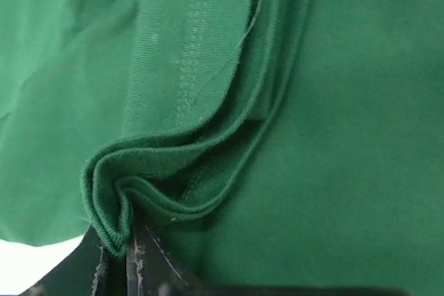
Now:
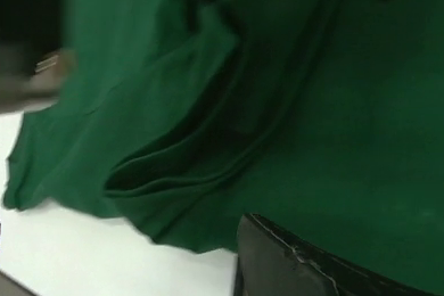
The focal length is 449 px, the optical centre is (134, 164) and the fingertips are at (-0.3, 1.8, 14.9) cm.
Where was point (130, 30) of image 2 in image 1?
[37, 3]
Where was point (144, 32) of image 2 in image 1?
[54, 2]
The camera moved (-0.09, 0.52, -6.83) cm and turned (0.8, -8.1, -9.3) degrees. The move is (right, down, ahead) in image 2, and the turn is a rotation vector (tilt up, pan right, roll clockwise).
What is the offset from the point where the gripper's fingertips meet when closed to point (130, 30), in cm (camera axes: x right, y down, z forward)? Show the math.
In image 1: (37, 3)
Lens distortion: small
Without the rotation = (37, 3) rotated by (-0.8, 8.1, 9.3) degrees = (128, 4)
Parallax in y = 4 - 30 = -26 px
Pixels from centre = 4 - 164 = -160 px
Depth = (focal length * move down - pixels from centre * move ahead) / parallax = (449 * 0.52 - (-160) * (-6.83)) / (-26) = (233.48 - 1092.8) / (-26) = -859.32 / (-26) = 33.1 cm
Right of the camera = (x - centre x) * depth / focal length = (130 - 134) * 33.1 / 449 = -0.3 cm
Down from the camera = (y - centre y) * depth / focal length = (30 - 164) * 33.1 / 449 = -9.9 cm
From the fingertips = (right, down, depth) - fingertips = (-0.3, -9.9, 33.1) - (-0.3, 1.8, 14.9) = (0.0, -11.7, 18.2) cm
Would the fingertips close on that exact spot? no
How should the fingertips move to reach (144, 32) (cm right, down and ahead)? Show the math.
In image 1: (54, 2)
Lens distortion: small
Without the rotation = (54, 2) rotated by (-0.8, 8.1, 9.3) degrees = (144, 5)
Parallax in y = 5 - 32 = -27 px
Pixels from centre = 5 - 164 = -159 px
Depth = (focal length * move down - pixels from centre * move ahead) / parallax = (449 * 0.52 - (-159) * (-6.83)) / (-27) = (233.48 - 1085.97) / (-27) = -852.49 / (-27) = 31.6 cm
Right of the camera = (x - centre x) * depth / focal length = (144 - 134) * 31.6 / 449 = 0.7 cm
Down from the camera = (y - centre y) * depth / focal length = (32 - 164) * 31.6 / 449 = -9.3 cm
From the fingertips = (right, down, depth) - fingertips = (0.7, -9.3, 31.6) - (-0.3, 1.8, 14.9) = (1.0, -11.1, 16.7) cm
Would the fingertips close on that exact spot? no
